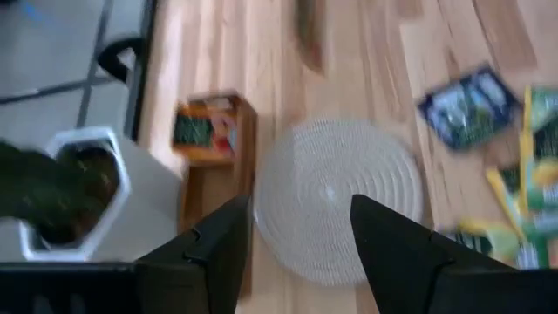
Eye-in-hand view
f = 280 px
- Is the surface at (45, 71) located more distant from the camera compared to the surface at (404, 85)?
- yes
- Is the surface at (85, 185) located more distant from the camera compared to the surface at (131, 120)?
- no
- Is the surface at (108, 163) located more distant from the camera compared to the surface at (280, 129)?
- no
- how far away is the surface at (328, 195) from the camera in this shot
A rough figure will do.
- 33cm
- How much is the distance from the surface at (85, 185) to the surface at (108, 163)? A rough figure will do.
- 4cm
